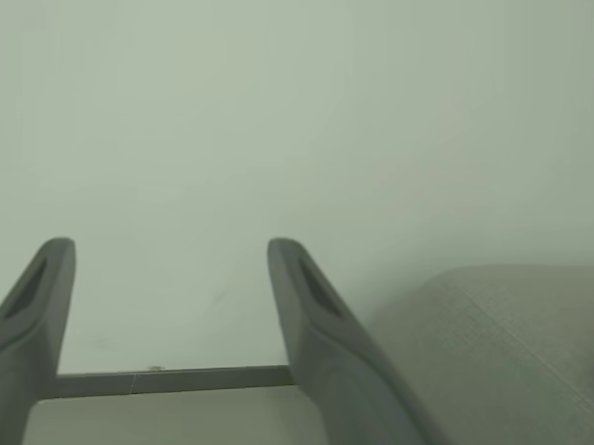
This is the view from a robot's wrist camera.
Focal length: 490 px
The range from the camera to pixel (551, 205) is 33.3 inches.
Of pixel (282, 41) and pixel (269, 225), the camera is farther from pixel (269, 225).
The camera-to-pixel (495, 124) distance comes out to 27.7 inches.
